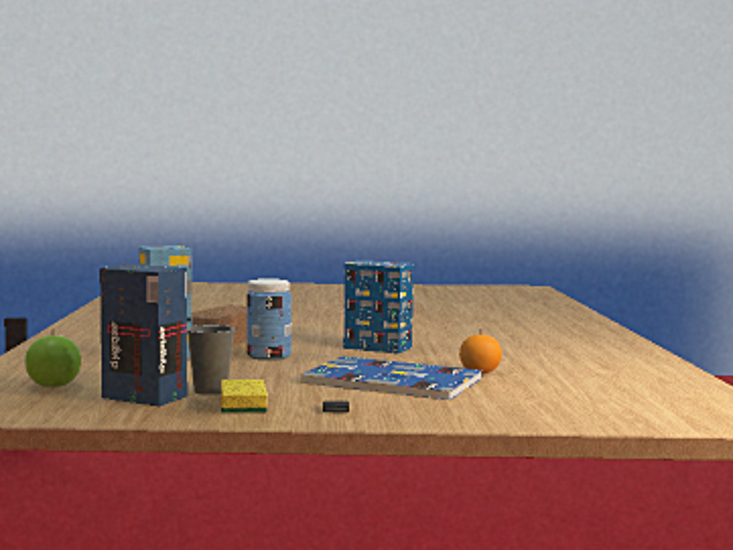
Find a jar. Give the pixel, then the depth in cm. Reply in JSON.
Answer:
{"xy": [269, 319], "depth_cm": 162.8}

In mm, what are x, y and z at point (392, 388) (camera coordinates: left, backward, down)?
(-37, -1424, 162)

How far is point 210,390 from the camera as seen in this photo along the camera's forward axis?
138.8 centimetres

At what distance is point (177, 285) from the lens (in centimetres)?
133.8

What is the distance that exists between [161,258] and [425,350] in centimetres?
48.9

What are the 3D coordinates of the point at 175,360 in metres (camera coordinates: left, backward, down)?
(0.259, -1.344, 0.116)

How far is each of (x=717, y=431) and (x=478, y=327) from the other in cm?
78.0

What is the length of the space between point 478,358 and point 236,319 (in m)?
0.469

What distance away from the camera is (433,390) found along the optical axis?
4.595 ft

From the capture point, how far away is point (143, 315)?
1312 mm

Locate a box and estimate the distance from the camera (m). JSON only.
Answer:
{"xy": [378, 307], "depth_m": 1.725}

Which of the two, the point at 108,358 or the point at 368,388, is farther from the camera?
the point at 368,388

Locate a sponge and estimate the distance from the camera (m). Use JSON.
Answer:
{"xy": [244, 396], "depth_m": 1.291}

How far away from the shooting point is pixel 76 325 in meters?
1.947

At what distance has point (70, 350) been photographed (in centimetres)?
140.0

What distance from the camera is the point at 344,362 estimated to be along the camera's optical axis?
157.3 cm

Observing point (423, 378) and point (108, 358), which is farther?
point (423, 378)

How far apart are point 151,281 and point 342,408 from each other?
30.1 cm

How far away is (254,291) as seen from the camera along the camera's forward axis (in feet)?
5.357
